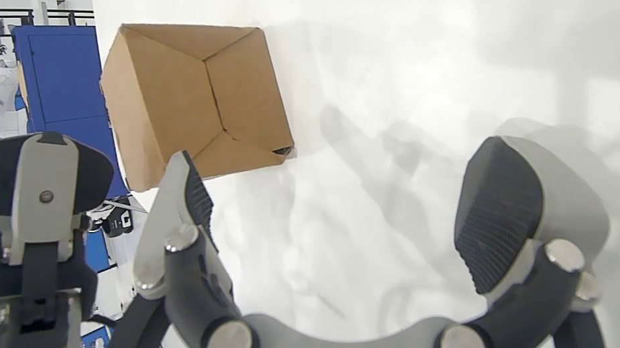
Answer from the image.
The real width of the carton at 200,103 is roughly 10.5 cm.
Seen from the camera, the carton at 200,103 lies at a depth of 17.4 cm.
